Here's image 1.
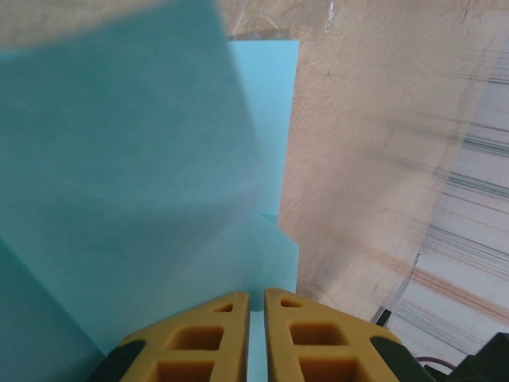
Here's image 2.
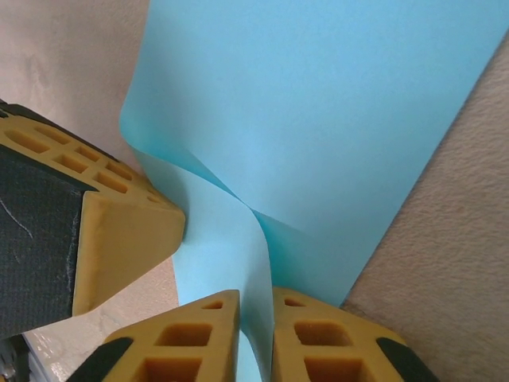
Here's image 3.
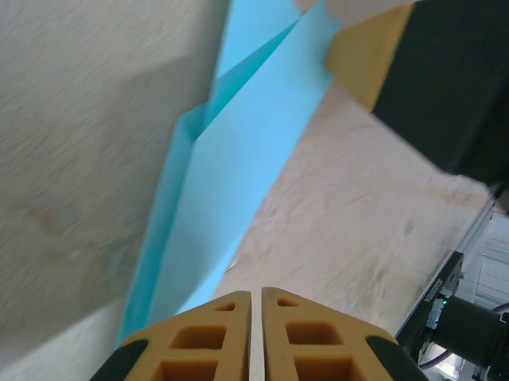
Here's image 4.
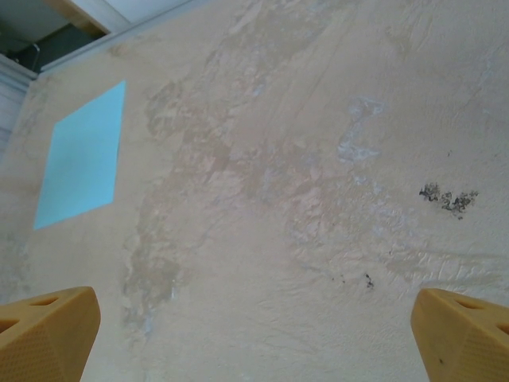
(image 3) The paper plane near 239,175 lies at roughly 0.12 m from the camera.
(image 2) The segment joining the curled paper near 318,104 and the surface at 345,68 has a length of 0.01 m.
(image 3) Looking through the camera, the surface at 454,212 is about 0.37 m away.
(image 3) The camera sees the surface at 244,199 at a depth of 0.12 m.
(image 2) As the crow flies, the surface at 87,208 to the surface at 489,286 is 0.09 m.
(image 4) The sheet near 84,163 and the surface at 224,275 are 0.31 m apart.
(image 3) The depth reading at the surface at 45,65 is 0.07 m.
